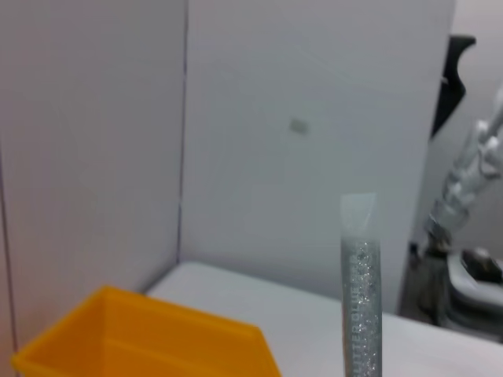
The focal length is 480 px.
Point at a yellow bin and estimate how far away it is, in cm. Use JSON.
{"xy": [122, 334], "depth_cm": 53.0}
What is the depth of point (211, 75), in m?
0.804
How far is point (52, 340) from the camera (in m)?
0.449
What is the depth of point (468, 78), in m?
2.322
